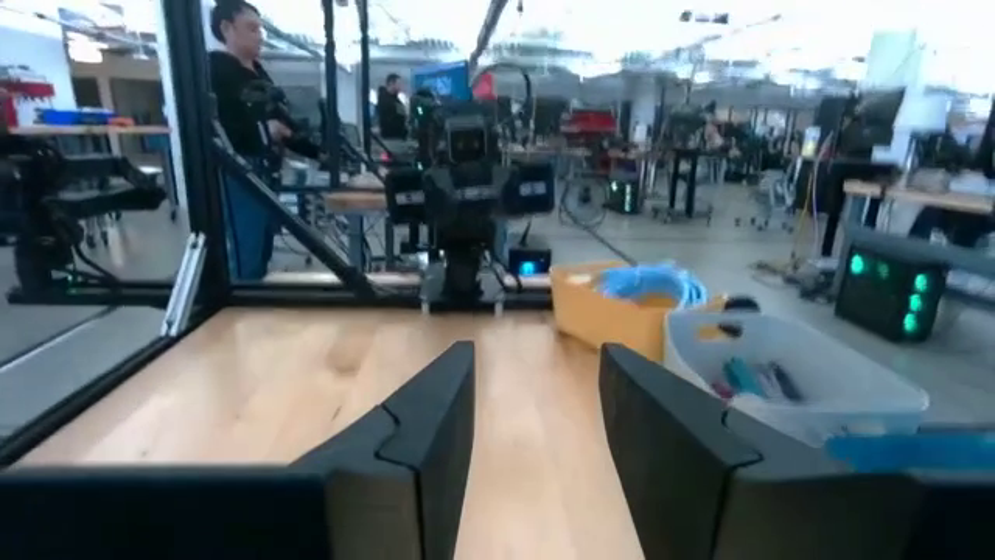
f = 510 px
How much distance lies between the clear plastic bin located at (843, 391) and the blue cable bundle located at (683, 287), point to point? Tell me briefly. Around 0.226 m.
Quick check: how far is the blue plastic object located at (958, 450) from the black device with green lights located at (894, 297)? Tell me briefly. roughly 3.279 m
